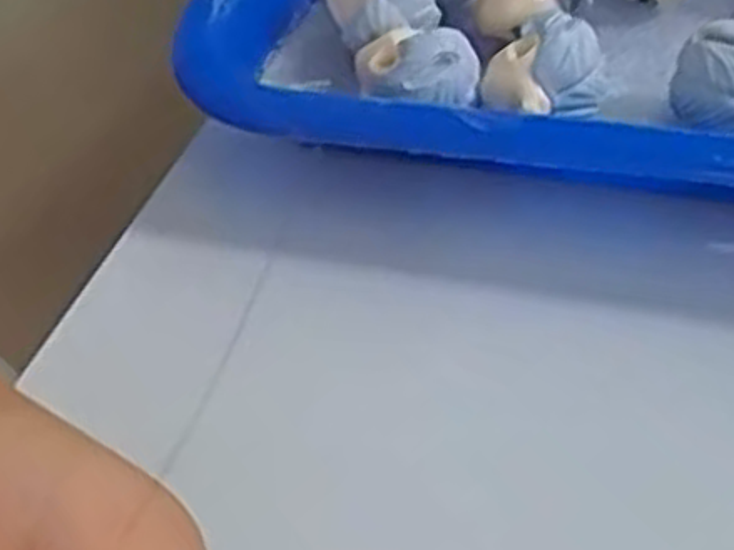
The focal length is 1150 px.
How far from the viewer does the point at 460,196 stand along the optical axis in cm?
23.9

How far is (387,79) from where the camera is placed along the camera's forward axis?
241mm

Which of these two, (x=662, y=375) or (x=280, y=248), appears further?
(x=280, y=248)

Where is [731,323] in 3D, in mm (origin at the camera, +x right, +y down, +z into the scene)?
(73, 10, 227)

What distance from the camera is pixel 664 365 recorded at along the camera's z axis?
22.2 centimetres

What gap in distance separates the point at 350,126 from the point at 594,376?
7.2 cm

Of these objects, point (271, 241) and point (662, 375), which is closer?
point (662, 375)

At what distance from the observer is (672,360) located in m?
0.22

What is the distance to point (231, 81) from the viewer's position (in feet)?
0.82

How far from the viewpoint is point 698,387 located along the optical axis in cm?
21.6

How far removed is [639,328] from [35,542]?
0.434ft

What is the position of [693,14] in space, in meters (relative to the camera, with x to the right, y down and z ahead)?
(0.078, -0.062, 0.275)

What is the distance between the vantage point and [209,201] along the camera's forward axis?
0.813ft

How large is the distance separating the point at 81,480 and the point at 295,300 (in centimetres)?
10.7

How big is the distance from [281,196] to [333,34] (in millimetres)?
46

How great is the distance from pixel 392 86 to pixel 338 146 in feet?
0.05

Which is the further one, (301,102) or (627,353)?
(301,102)

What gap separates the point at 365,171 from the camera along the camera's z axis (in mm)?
240

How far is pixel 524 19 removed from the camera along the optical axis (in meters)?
0.25

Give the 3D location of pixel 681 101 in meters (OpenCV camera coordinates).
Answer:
(0.067, -0.037, 0.245)

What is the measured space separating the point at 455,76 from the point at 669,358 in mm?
72
